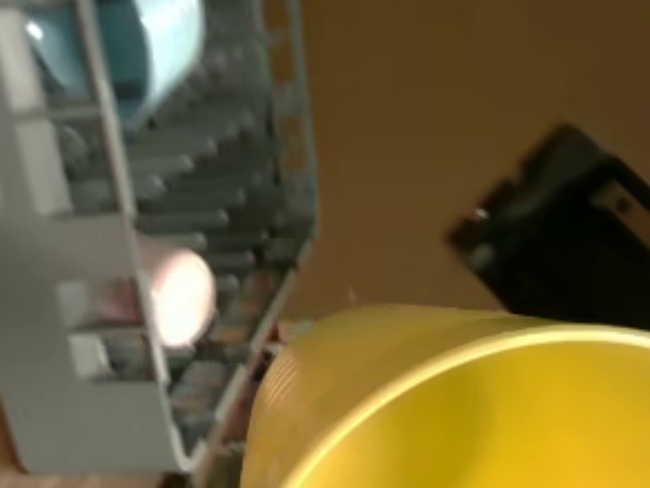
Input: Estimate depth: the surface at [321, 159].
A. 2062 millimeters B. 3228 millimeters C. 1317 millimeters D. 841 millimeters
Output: D. 841 millimeters
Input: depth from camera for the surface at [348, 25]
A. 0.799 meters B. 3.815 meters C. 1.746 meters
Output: A. 0.799 meters
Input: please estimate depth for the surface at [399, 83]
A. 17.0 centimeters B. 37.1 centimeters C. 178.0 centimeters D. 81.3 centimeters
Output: D. 81.3 centimeters
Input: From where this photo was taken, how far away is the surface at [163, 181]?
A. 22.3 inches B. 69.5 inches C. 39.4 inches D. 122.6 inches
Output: A. 22.3 inches
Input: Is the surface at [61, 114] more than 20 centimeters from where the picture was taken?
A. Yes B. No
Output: A. Yes
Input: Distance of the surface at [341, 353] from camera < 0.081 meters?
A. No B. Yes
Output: A. No
